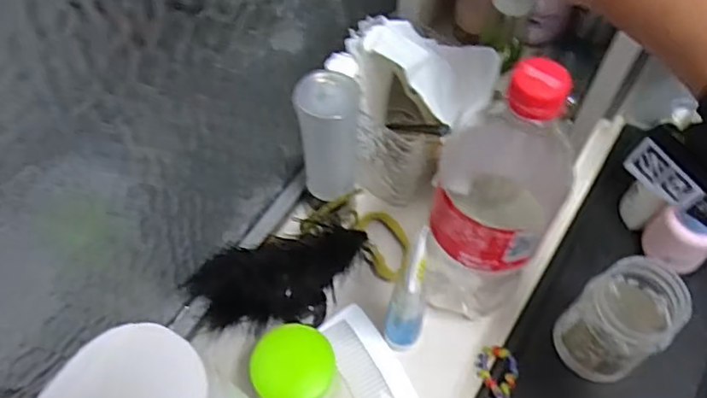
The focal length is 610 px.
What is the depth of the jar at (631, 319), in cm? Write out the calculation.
Edge pixels: (561, 360), (681, 278)
True size ≈ 12.5 cm
Size in pixels = √((681 − 561)² + (360 − 278)²) = 145 px
Depth = focal length × true size / size in pixels = 610 × 12.5 / 145 = 52.6 cm
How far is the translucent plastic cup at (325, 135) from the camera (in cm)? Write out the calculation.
Edge pixels: (325, 70), (325, 200)
True size ≈ 10.1 cm
Size in pixels = 200 − 70 = 130 px
Depth = focal length × true size / size in pixels = 610 × 10.1 / 130 = 47.4 cm
